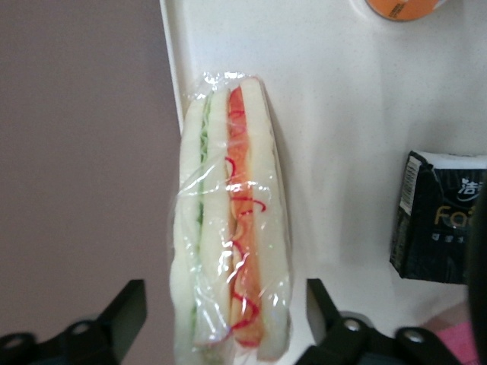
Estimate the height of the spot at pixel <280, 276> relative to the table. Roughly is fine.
roughly 8 centimeters
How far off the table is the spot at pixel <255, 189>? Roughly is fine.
roughly 6 centimeters
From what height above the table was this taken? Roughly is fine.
roughly 19 centimeters
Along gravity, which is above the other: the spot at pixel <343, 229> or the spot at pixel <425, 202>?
the spot at pixel <425, 202>
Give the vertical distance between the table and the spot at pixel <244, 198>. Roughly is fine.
roughly 6 centimeters
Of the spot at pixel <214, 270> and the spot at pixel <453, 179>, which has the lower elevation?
the spot at pixel <453, 179>
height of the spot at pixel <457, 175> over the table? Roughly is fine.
roughly 3 centimeters
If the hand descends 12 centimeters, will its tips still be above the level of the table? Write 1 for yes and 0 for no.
0
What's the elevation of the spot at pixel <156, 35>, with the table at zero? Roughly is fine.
roughly 0 centimeters
